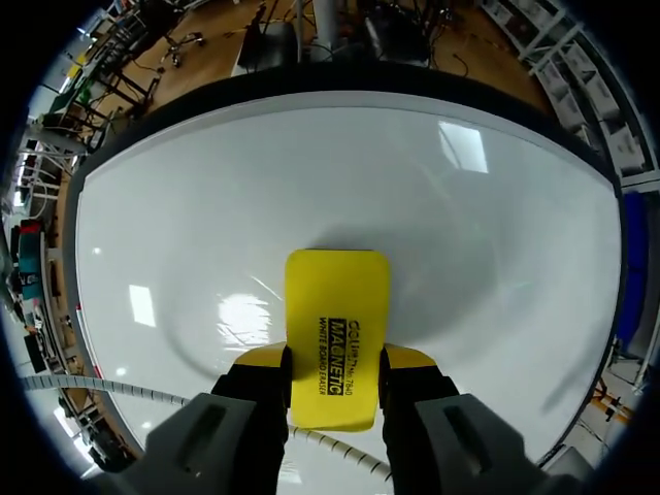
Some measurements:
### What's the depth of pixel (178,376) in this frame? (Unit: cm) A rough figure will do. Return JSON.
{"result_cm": 13}

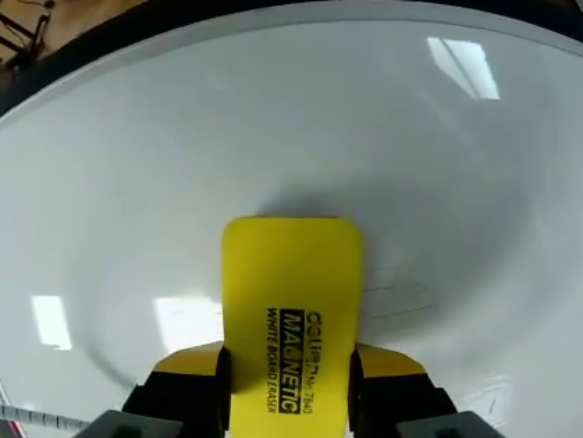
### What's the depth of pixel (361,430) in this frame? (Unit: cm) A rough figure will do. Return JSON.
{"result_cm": 6}

